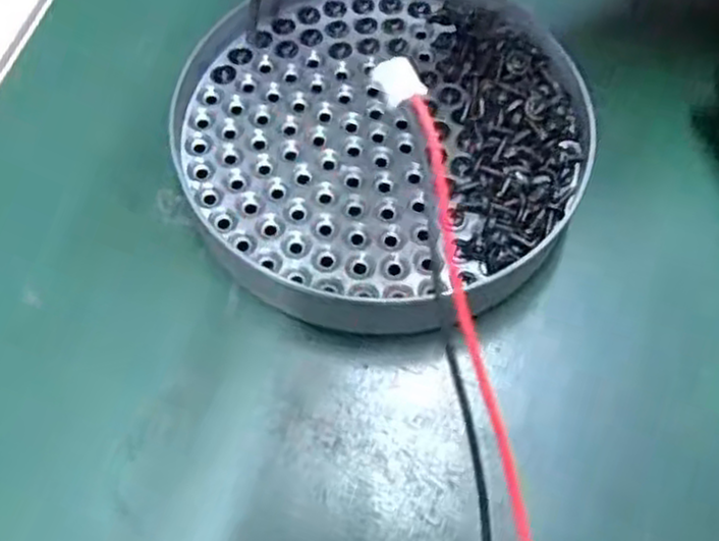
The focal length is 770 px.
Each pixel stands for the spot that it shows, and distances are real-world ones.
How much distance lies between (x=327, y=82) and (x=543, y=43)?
6.4 cm

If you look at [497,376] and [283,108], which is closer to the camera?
[497,376]

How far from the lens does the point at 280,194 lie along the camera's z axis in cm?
21.1

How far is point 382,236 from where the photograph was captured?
20.6cm

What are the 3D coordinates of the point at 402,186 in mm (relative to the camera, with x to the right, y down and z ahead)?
(12, -23, 212)

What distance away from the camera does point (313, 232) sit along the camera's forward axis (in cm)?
20.6

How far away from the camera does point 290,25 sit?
0.784 feet

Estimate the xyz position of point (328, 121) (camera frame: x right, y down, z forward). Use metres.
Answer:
(-0.009, -0.043, 0.222)

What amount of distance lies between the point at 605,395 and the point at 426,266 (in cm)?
5.5

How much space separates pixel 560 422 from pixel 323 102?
11.0cm

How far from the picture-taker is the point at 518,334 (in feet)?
0.670

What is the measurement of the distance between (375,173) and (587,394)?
80 millimetres

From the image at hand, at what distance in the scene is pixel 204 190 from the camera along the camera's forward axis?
8.25 inches

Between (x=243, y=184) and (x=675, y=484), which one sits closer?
(x=675, y=484)

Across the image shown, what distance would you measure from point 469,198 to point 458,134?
0.071 ft

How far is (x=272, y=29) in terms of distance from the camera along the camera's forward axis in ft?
0.778

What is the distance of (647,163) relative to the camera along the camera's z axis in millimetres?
233

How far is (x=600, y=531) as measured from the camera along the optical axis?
0.185 m

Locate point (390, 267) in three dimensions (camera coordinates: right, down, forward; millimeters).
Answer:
(8, -1, 201)

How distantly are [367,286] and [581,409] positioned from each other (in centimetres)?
6.1
